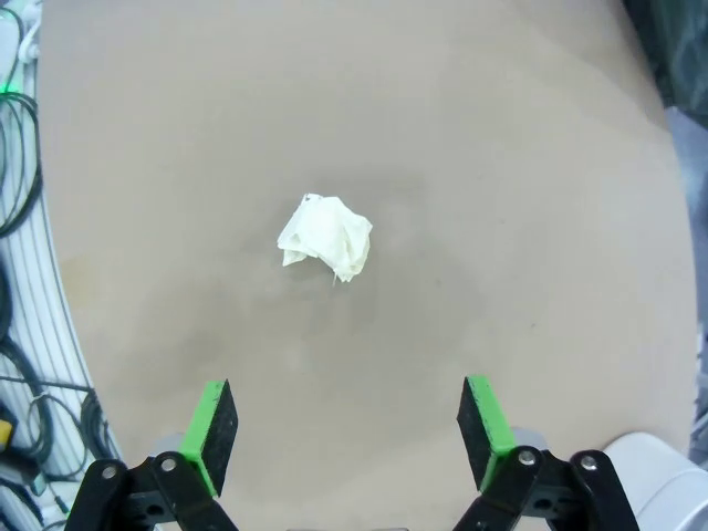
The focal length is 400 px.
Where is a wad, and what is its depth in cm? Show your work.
Pixel: (326, 236)
Edge pixels: (286, 225), (370, 247)
Span in pixels = √((370 − 286)² + (247 − 225)²) = 87 px
Actual span ≈ 6.0 cm
Depth = focal length × actual span / span in pixels = 400 × 6.0 / 87 = 27.6 cm
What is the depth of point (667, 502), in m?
0.213
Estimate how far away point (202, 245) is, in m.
0.293
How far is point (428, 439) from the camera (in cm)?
31.4
